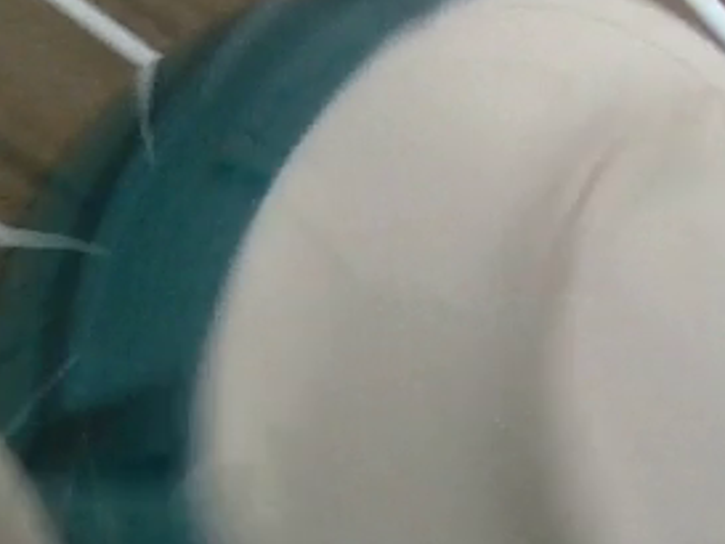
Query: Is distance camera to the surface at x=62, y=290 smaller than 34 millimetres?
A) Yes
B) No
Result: B
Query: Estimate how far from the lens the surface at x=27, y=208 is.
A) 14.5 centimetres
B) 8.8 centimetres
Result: A
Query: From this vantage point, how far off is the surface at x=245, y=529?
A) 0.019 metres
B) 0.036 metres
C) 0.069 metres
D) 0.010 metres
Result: C
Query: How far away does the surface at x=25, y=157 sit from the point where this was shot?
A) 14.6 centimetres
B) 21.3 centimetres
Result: A
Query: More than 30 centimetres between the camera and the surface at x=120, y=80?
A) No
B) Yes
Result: A
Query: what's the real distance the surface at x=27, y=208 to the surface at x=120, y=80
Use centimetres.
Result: 2.4 centimetres
